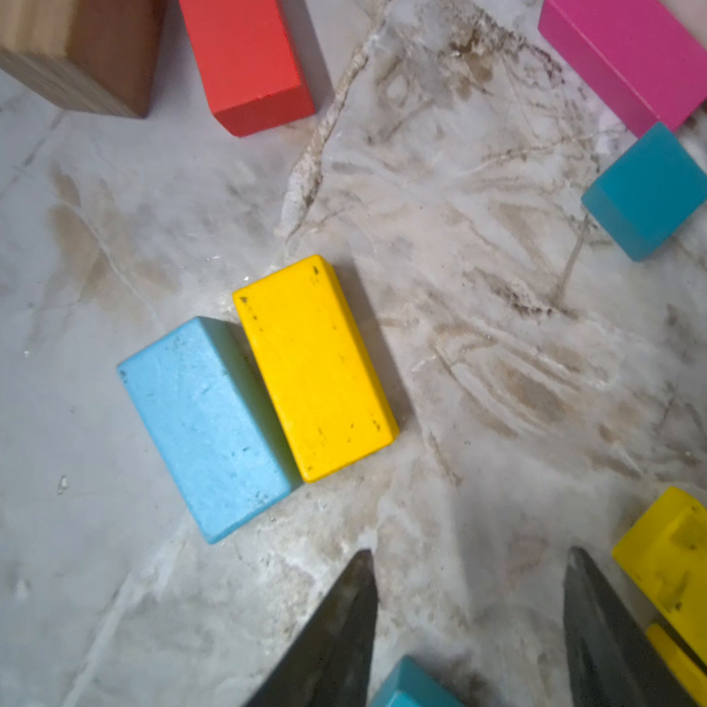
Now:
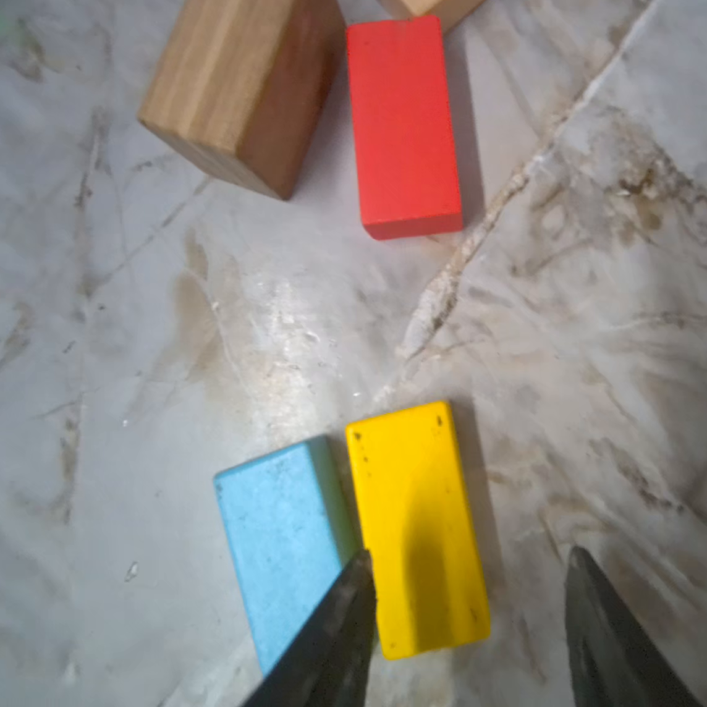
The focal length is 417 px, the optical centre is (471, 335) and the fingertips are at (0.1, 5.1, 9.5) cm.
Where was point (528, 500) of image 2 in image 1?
[418, 335]
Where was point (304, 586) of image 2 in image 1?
[219, 438]
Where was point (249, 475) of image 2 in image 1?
[149, 356]
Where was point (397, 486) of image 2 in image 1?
[288, 334]
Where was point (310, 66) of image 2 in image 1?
out of view
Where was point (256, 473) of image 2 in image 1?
[155, 352]
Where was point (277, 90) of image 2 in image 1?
out of view
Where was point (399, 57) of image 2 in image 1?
out of view
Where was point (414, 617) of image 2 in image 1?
[325, 440]
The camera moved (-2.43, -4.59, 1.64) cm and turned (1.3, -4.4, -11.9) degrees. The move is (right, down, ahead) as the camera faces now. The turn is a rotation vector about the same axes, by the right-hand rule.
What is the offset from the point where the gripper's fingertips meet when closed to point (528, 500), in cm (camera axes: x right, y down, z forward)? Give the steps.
Match in image 1: (418, 335)
Lens distortion: small
With the camera's turn undone = (418, 335) rotated by (-1.3, 4.4, 11.9) degrees = (450, 337)
Parallax in y = 337 - 500 = -163 px
Pixels from centre = 337 - 335 = 2 px
Depth = (focal length * move down - pixels from centre * move ahead) / parallax = (417 * (-4.59) - 2 * 1.64) / (-163) = (-1914.03 - 3.28) / (-163) = -1917.31 / (-163) = 11.8 cm
Right of the camera ≈ 1.6 cm
Down from the camera ≈ 4.3 cm
Offset = (right, down, depth) - fingertips = (1.6, 4.3, 11.8) - (0.1, 5.1, 9.5) = (1.5, -0.8, 2.3) cm
Would closing now pinch that exact spot? no
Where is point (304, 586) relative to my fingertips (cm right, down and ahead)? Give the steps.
Match in image 1: (219, 438)
Lens distortion: small
With the camera's turn undone = (219, 438) rotated by (-1.3, 4.4, 11.9) degrees = (244, 394)
Parallax in y = 394 - 586 = -192 px
Pixels from centre = 394 - 335 = 59 px
Depth = (focal length * move down - pixels from centre * move ahead) / parallax = (417 * (-4.59) - 59 * 1.64) / (-192) = (-1914.03 - 96.76) / (-192) = -2010.79 / (-192) = 10.5 cm
Right of the camera ≈ -4.2 cm
Down from the camera ≈ 5.9 cm
Offset = (right, down, depth) - fingertips = (-4.2, 5.9, 10.5) - (0.1, 5.1, 9.5) = (-4.3, 0.8, 1.0) cm
Would closing now pinch that exact spot? maybe
